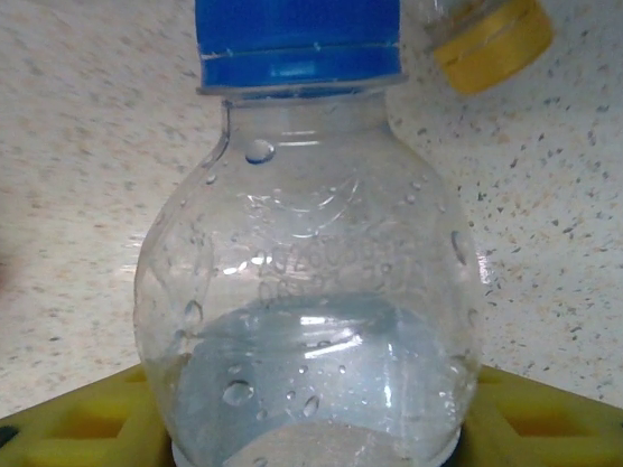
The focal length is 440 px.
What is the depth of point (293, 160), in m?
0.069
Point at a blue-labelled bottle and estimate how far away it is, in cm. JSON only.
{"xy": [306, 271], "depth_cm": 6.4}
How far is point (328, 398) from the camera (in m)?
0.060
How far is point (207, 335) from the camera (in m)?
0.063
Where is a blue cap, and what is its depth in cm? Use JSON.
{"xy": [291, 13], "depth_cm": 6.2}
